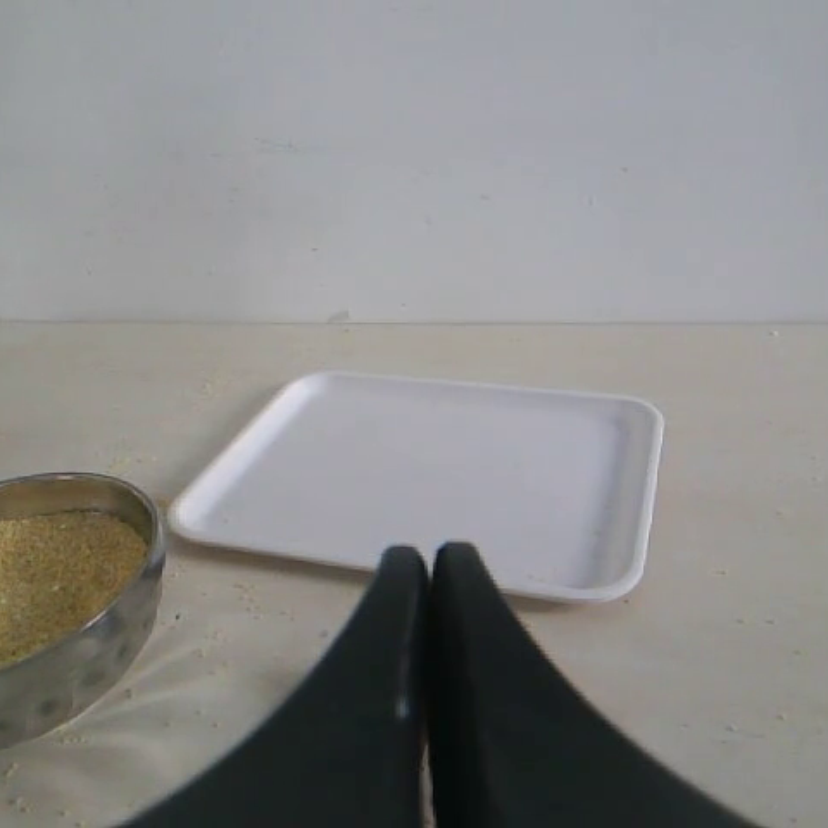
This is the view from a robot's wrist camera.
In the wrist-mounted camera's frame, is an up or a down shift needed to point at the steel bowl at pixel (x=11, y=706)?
Down.

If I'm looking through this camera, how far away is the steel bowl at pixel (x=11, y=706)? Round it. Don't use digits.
Thirty-two centimetres.

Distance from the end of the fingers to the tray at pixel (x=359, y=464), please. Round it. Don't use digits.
Forty-one centimetres.

